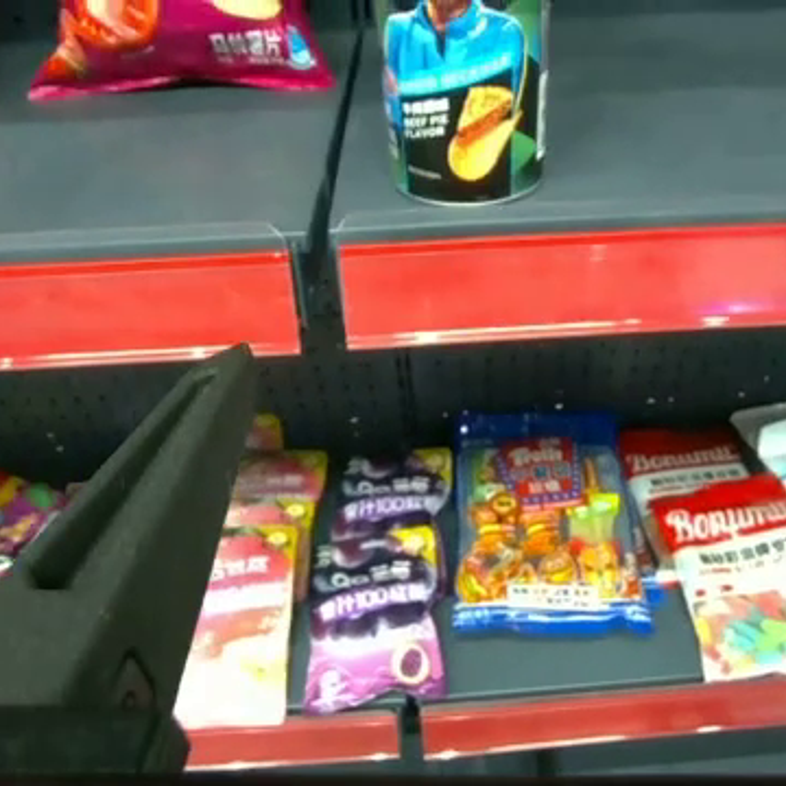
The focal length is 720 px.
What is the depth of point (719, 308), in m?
0.283
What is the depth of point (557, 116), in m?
0.361
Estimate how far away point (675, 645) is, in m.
0.578
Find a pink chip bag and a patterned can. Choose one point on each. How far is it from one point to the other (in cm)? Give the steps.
Pink chip bag: at (138, 44), depth ≈ 37.7 cm
Patterned can: at (463, 44), depth ≈ 24.8 cm
Offset across the image ≈ 19.1 cm
Depth offset = 37.7 − 24.8 = 12.9 cm
Distance = √(offset across the image² + depth offset²) = √(19.1² + 12.9²) = 23.0 cm
